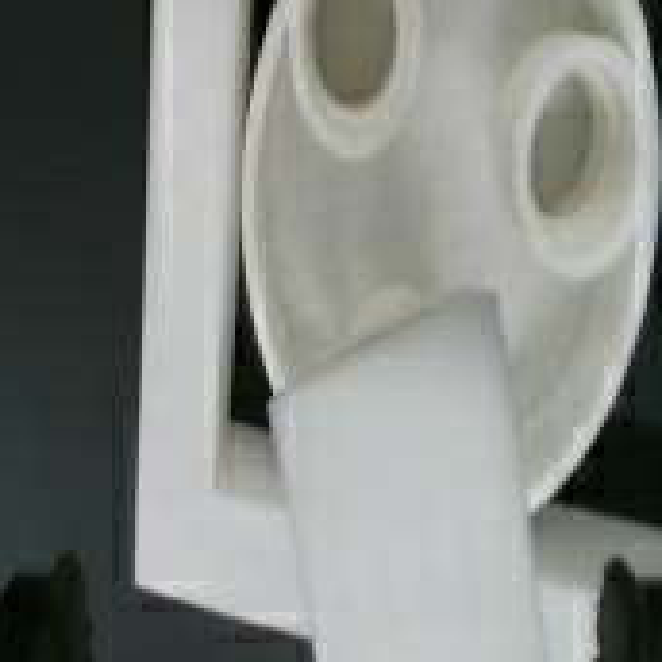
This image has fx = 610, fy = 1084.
1. Let me know the depth of the point at [252, 248].
15.4 centimeters
2. Depth check: which is nearer the camera, the point at [413, 28] or the point at [75, 75]?
the point at [413, 28]
3. Of the point at [267, 467] and the point at [298, 390], which is a longer way from the camera?
the point at [267, 467]
